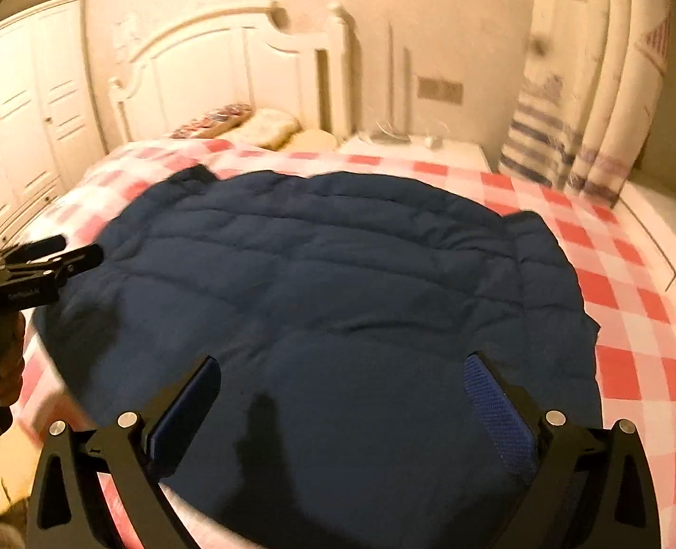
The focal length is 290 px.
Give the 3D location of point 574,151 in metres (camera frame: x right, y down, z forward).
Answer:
(0.555, -0.293, 0.475)

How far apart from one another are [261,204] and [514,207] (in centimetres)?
32.8

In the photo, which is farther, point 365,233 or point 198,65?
point 198,65

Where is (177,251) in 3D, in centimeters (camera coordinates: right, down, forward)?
(-13.9, -2.0, 22.5)

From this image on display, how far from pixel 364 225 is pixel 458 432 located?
16.8 centimetres

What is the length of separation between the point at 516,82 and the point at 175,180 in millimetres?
1126

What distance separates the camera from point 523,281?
0.617 ft

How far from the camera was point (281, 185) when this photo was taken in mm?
294

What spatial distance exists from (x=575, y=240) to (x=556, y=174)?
1.496ft

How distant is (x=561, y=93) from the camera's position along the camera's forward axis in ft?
1.624

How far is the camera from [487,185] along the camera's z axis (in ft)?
1.290

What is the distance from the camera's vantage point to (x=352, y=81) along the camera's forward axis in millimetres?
953

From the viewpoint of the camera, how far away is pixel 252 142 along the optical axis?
2.900 feet

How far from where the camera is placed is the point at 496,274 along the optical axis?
7.48 inches

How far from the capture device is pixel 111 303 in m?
0.188

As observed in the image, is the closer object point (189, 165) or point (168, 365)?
point (168, 365)

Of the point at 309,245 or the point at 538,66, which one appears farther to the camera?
the point at 538,66

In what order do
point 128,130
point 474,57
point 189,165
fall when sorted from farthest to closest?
point 128,130, point 474,57, point 189,165

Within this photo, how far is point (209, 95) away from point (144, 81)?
522 mm

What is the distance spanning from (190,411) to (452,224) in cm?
22.0

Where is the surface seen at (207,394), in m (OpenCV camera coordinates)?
(-0.050, 0.046, 0.097)

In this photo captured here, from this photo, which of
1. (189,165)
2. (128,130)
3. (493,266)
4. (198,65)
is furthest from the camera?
(128,130)

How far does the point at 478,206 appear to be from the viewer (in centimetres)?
25.0
